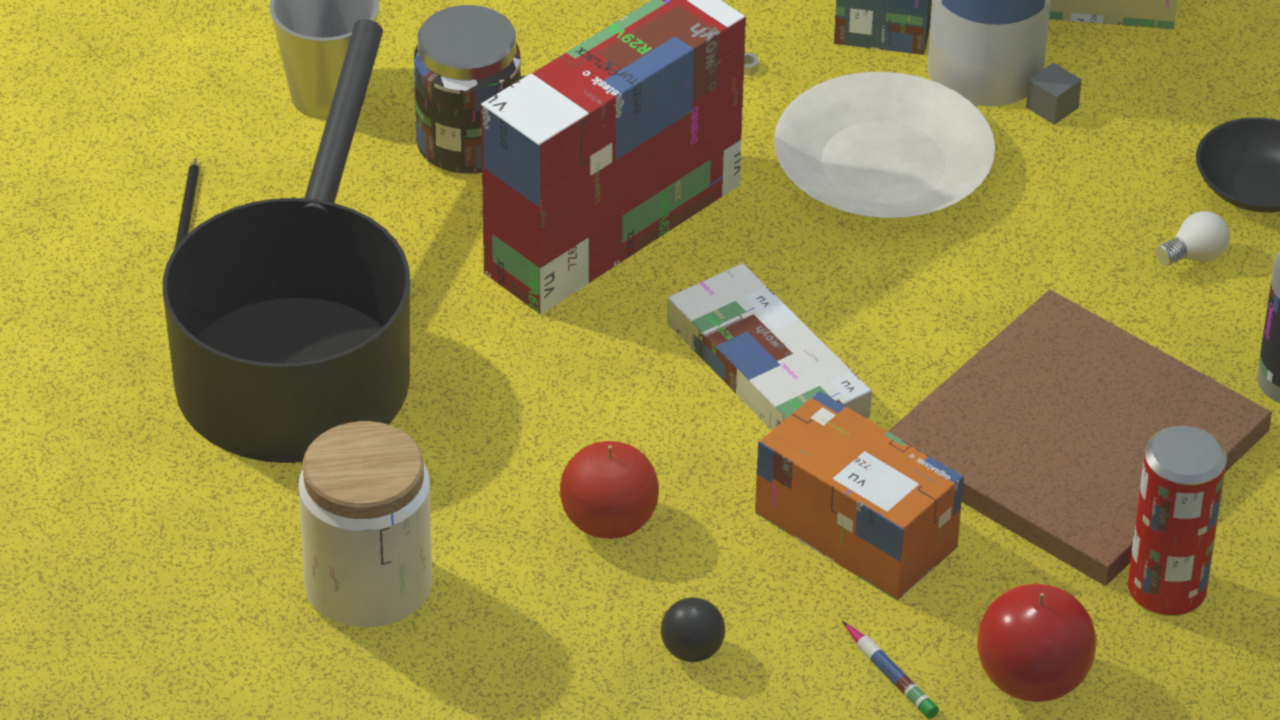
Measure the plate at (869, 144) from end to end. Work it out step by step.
Actual span ~ 16.1 cm
Edges: (775, 144), (994, 144)
Span in the image = 994 - 775 = 219 px
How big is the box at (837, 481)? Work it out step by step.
Actual span ~ 14.8 cm
Edges: (765, 437), (951, 551)
Span in the image = sqrt((951 - 765)**2 + (551 - 437)**2) = 218 px
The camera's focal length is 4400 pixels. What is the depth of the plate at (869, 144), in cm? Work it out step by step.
Distance = focal length * actual span / span in the image = 4400 * 16.1 / 219 = 323.5 cm
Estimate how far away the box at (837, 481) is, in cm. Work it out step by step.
Distance = focal length * actual span / span in the image = 4400 * 14.8 / 218 = 298.7 cm
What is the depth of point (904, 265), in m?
3.181
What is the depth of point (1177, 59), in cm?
335.1
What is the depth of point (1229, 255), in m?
3.193
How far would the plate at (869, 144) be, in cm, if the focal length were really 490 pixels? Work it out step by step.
Distance = focal length * actual span / span in the image = 490 * 16.1 / 219 = 36.0 cm
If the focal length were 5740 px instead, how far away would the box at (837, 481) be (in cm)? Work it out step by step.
Distance = focal length * actual span / span in the image = 5740 * 14.8 / 218 = 389.7 cm
